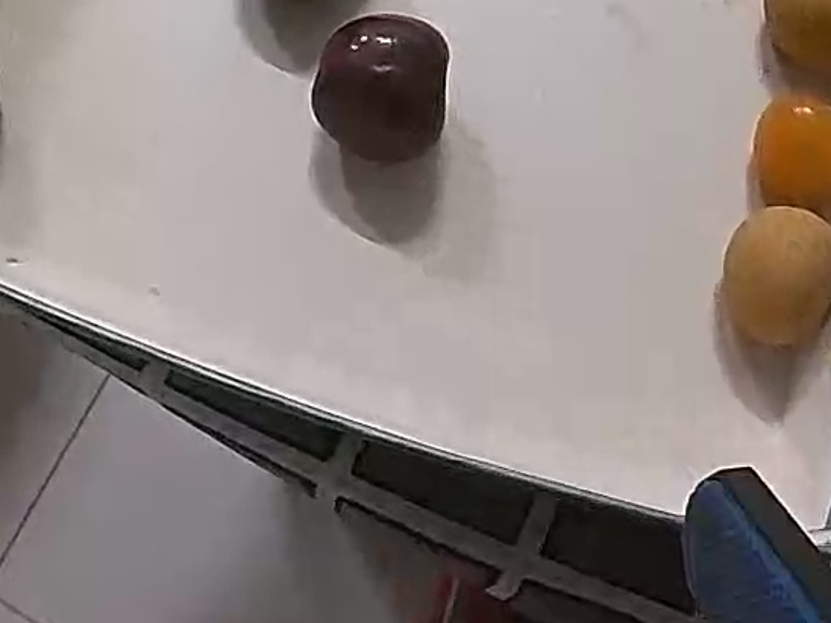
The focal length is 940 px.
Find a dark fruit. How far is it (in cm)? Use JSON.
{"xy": [381, 67], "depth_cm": 17.1}
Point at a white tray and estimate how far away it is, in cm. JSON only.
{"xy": [508, 300], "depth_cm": 18.0}
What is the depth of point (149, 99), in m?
0.195
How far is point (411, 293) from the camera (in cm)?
18.0
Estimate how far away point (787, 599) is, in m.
0.077
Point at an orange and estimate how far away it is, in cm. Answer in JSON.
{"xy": [802, 156], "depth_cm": 17.4}
